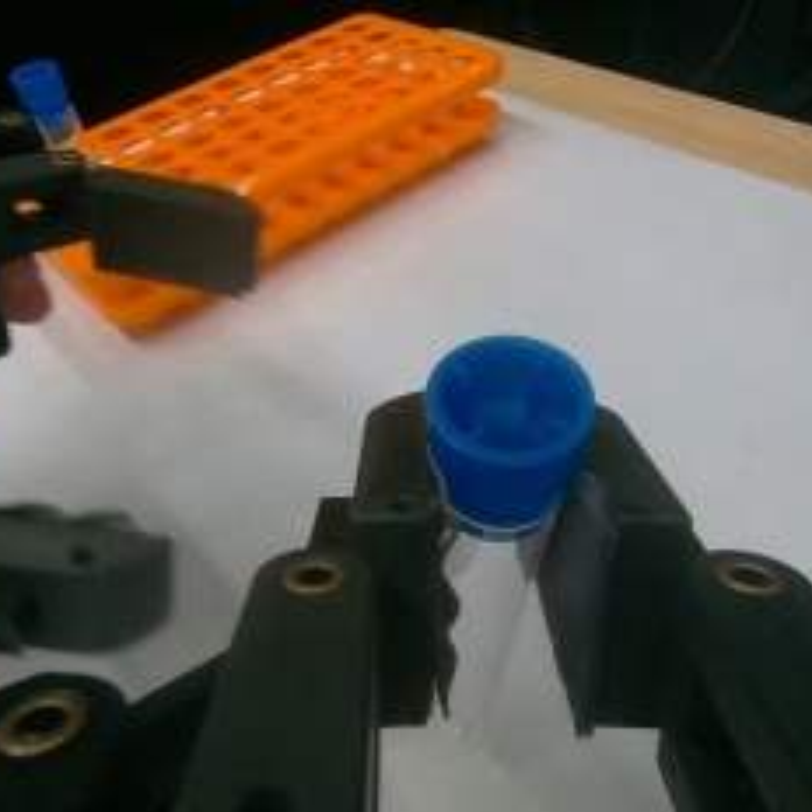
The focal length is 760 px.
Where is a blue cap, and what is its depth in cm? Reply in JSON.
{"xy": [512, 432], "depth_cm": 9.2}
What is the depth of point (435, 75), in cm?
39.1
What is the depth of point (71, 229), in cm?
17.7
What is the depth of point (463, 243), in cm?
36.3
